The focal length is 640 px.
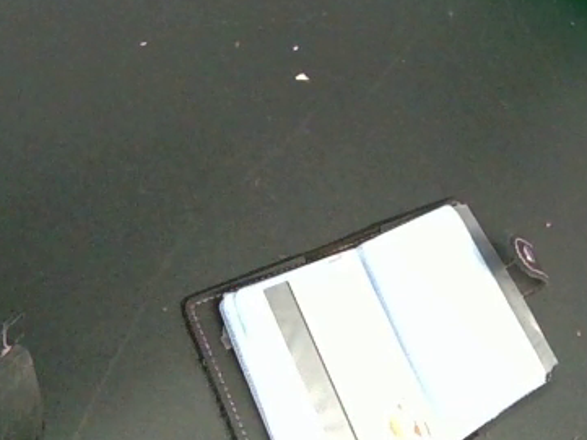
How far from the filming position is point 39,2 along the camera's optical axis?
28.6 centimetres

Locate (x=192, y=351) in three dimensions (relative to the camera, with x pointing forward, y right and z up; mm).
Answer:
(259, -39, -52)

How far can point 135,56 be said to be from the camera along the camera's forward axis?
29.4cm

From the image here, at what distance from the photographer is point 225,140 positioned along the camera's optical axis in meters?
0.296

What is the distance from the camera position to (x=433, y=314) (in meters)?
0.291

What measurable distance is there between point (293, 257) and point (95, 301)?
3.35 inches

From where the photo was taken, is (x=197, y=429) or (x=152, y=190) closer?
(x=197, y=429)

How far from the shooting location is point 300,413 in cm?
25.3

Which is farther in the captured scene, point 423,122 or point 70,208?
point 423,122

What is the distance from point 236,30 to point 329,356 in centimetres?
16.6

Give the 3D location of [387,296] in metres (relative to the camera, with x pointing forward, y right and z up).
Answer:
(0.286, 0.042, -0.034)

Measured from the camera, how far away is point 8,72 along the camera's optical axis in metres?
0.270

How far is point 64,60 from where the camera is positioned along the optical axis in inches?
11.05

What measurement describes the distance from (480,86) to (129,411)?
0.257 meters

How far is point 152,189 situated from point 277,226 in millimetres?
57

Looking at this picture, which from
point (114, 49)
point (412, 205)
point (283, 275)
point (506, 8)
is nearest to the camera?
point (283, 275)

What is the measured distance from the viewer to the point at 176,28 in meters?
0.307
